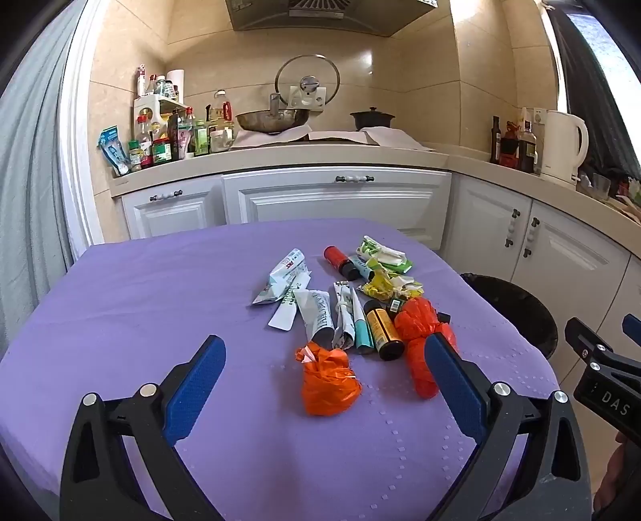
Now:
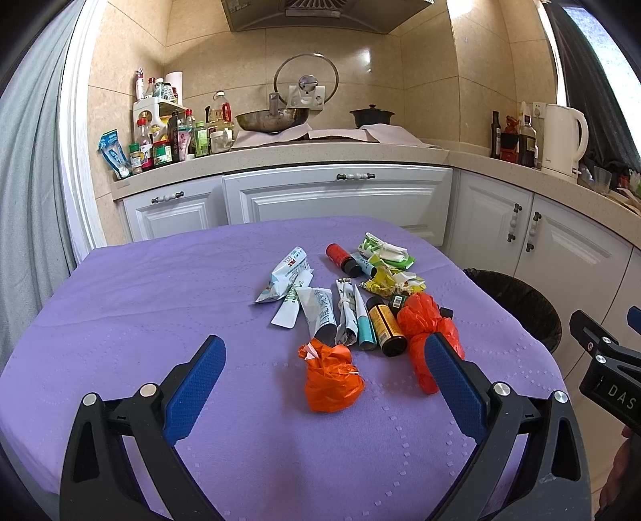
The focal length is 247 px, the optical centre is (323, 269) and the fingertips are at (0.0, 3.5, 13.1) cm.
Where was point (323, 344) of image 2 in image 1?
[320, 347]
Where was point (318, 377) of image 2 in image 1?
[315, 380]
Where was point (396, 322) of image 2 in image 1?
[393, 326]
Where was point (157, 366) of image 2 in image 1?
[155, 366]
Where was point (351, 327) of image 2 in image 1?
[348, 331]
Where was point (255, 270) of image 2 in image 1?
[252, 271]
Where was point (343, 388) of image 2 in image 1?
[340, 391]
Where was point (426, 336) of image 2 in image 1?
[425, 339]
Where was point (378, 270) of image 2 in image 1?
[376, 274]
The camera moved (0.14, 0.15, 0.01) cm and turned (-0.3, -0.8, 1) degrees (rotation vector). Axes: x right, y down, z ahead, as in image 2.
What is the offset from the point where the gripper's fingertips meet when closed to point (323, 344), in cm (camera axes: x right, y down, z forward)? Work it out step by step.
In image 1: (320, 347)
Lens distortion: small
With the camera's turn undone = (320, 347) rotated by (0.3, 0.8, -1) degrees = (325, 346)
Disparity in x = 325 − 323 = 2 px, too small to triangulate
Depth ≈ 19.3 cm
Right of the camera = (x − centre x) × depth / focal length = (323 − 323) × 19.3 / 247 = 0.0 cm
Down from the camera = (y − centre y) × depth / focal length = (344 − 269) × 19.3 / 247 = 5.9 cm
Offset = (right, down, depth) − fingertips = (0.0, 5.9, 19.3) − (0.0, 3.5, 13.1) = (0.0, 2.4, 6.2) cm
If I closed now, would that point be between the fingertips? no
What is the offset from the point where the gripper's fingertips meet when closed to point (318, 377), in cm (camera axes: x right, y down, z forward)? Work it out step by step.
In image 1: (315, 380)
Lens distortion: small
With the camera's turn undone = (315, 380) rotated by (0.3, 0.8, -1) degrees = (320, 379)
Disparity in x = 320 − 318 = 2 px, too small to triangulate
Depth ≈ 15.5 cm
Right of the camera ≈ -0.3 cm
Down from the camera ≈ 7.3 cm
Offset = (right, down, depth) − fingertips = (-0.3, 7.3, 15.5) − (0.0, 3.5, 13.1) = (-0.3, 3.8, 2.4) cm
If I closed now, would that point be between the fingertips? no
